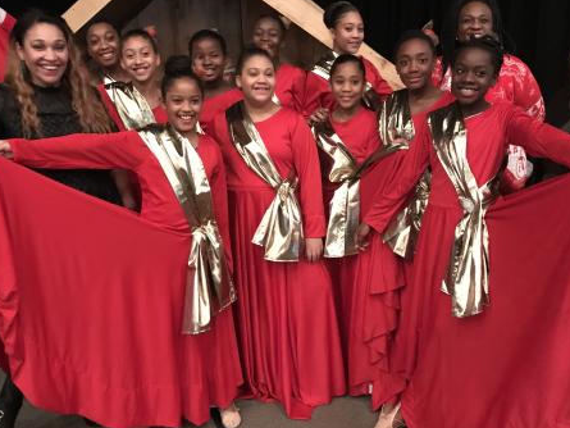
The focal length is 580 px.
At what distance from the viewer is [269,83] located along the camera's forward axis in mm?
2127

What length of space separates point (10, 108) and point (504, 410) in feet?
6.20

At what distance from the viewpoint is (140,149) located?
6.61ft

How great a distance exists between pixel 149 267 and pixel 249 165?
0.52 metres

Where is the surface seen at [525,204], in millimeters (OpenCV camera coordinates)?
(760, -30, 1805)

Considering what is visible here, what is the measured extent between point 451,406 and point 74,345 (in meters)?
1.34

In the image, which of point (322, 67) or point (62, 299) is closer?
point (62, 299)

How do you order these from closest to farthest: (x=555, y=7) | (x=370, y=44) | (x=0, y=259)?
1. (x=0, y=259)
2. (x=555, y=7)
3. (x=370, y=44)

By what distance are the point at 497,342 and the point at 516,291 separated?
0.61ft

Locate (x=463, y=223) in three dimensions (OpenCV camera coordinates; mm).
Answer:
(589, 32, 1901)

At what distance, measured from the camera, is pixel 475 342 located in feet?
6.37

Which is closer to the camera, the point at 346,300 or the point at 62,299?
the point at 62,299

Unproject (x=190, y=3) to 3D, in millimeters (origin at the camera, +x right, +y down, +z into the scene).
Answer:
(-553, -1230, 3372)

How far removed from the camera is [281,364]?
7.83 feet

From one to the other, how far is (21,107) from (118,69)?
0.86m

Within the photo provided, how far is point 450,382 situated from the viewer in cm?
201

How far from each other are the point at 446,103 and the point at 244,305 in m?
1.11

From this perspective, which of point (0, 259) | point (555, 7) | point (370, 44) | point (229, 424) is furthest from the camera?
point (370, 44)

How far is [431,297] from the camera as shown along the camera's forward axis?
2087mm

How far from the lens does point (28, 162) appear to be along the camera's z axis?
1940 millimetres

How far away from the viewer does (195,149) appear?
205cm

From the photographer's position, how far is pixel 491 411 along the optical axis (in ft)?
6.23
